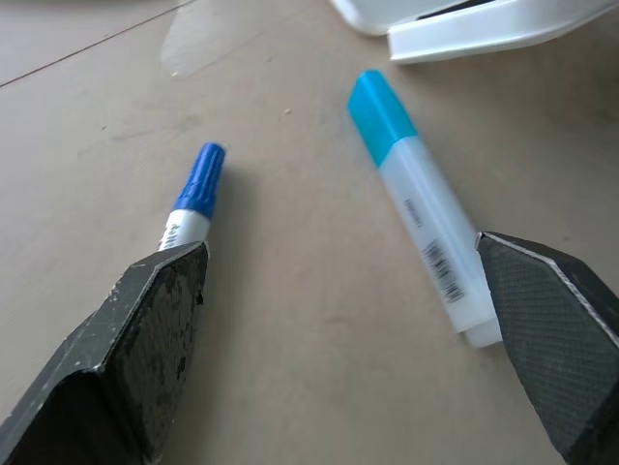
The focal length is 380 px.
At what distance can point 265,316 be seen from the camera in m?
0.117

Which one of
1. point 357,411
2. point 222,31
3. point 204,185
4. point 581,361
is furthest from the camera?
point 222,31

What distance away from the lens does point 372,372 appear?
0.373ft

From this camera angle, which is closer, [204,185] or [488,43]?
[204,185]

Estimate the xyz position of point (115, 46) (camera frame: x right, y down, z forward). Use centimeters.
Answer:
(-9.1, -8.8, 17.6)

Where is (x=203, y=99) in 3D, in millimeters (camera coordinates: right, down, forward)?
(-47, -59, 166)

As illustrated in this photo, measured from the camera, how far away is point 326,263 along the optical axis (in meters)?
0.131

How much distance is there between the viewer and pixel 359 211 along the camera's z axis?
0.481 feet

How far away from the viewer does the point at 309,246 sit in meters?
0.134

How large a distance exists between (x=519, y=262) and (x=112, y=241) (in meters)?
0.117

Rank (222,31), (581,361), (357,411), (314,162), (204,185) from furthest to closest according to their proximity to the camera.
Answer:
(222,31) → (314,162) → (204,185) → (357,411) → (581,361)

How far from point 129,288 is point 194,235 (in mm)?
51

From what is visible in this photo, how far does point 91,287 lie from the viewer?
0.116m

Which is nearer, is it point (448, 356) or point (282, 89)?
point (448, 356)

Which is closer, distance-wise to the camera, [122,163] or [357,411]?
[357,411]

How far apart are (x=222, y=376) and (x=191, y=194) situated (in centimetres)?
5.8

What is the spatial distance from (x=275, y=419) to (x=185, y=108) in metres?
0.127

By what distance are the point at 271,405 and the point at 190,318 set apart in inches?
1.49

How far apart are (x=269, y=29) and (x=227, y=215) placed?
0.120 m

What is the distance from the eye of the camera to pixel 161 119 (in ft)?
0.511

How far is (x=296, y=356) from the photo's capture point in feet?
0.369

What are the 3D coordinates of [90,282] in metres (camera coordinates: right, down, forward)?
(-0.068, 0.015, 0.116)

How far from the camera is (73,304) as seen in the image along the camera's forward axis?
0.112 metres
